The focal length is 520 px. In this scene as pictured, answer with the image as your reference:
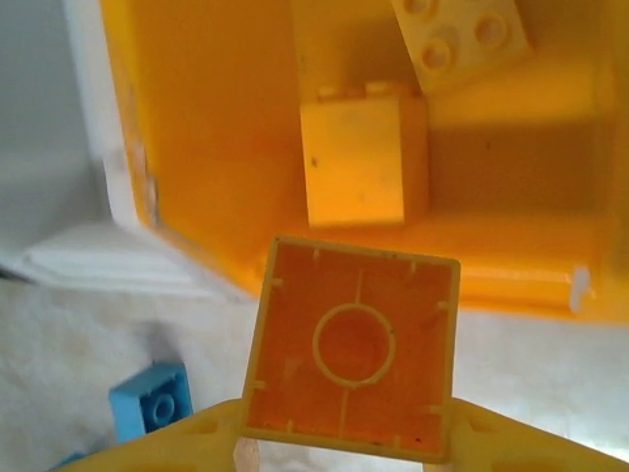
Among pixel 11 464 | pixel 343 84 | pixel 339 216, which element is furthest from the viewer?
pixel 11 464

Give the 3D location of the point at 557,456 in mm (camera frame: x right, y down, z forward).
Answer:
(33, 30, 69)

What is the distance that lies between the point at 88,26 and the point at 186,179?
0.141 meters

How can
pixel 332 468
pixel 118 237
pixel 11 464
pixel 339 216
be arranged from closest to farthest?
pixel 339 216, pixel 118 237, pixel 332 468, pixel 11 464

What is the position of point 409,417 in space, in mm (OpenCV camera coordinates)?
(15, 28, 78)

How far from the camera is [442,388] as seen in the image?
0.256ft

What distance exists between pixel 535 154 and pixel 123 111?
0.398 ft

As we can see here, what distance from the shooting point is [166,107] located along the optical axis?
0.445 ft

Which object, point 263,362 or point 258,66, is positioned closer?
point 263,362

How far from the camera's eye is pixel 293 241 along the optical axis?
0.085 m

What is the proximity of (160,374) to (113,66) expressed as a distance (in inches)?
6.62

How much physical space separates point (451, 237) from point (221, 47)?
8.7cm

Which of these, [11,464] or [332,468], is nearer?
[332,468]

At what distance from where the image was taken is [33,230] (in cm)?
22.9

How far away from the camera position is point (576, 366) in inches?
6.68

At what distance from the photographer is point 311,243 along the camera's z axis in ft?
0.277

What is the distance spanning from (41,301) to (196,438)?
0.271 meters

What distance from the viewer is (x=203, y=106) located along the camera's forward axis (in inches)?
5.77

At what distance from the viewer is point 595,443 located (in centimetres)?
17.2

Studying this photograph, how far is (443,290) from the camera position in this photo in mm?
83

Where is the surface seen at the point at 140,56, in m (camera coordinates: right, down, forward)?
(-0.043, -0.044, 0.128)

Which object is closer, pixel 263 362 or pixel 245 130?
pixel 263 362
